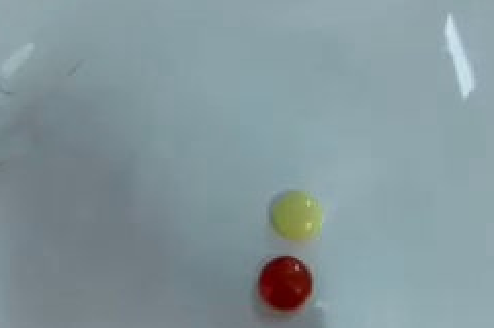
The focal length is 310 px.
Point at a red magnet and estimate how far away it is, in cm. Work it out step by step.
Pixel: (285, 283)
Edge pixels: (259, 283), (312, 283)
Apparent size = 312 - 259 = 53 px
True size: about 2.2 cm
Depth = focal length * true size / apparent size = 310 * 2.2 / 53 = 12.9 cm
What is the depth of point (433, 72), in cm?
16.4
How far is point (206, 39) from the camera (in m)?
0.196
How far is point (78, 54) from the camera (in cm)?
21.4
